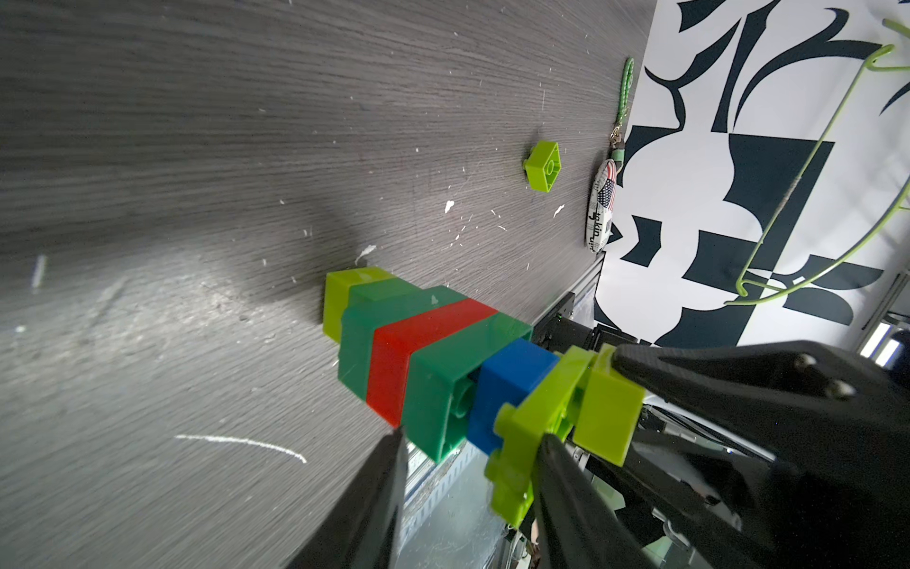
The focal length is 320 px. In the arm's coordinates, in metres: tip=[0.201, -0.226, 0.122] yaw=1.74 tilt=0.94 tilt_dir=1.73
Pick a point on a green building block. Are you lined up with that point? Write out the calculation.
Green building block: pixel (423, 354)
Where the gripper would land, going straight down: (434, 433)
Error right in the picture ≈ 0.012 m, after correcting for the viewing angle (in raw pixels, the point is left of the landing spot)
Error up in the picture ≈ 0.014 m
Picture right, in the arm's axes = (cos(yaw), sin(yaw)) = (cos(1.74), sin(1.74)) = (-0.168, 0.986)
Picture up, in the arm's axes = (-sin(yaw), cos(yaw)) = (-0.986, -0.168)
Move = error right · picture right + error up · picture up = 0.012 · (-0.168, 0.986) + 0.014 · (-0.986, -0.168) = (-0.016, 0.009) m
Goal = tip + move = (0.201, -0.226) + (-0.016, 0.009) = (0.185, -0.217) m
Length of the move = √((-0.016)² + 0.009²) = 0.018 m
Lined up (within 0.02 m)? 0.018 < 0.02, so yes
